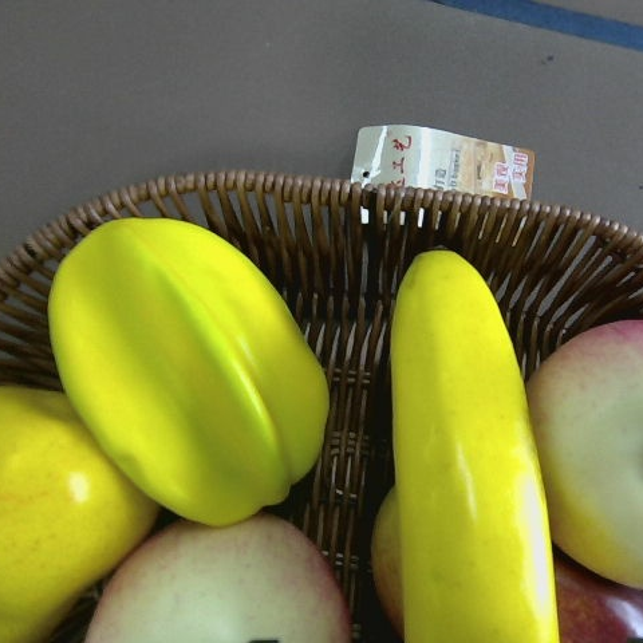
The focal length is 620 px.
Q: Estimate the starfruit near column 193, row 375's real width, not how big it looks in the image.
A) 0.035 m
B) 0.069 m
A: B
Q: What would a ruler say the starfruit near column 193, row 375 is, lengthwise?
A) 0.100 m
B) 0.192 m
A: A
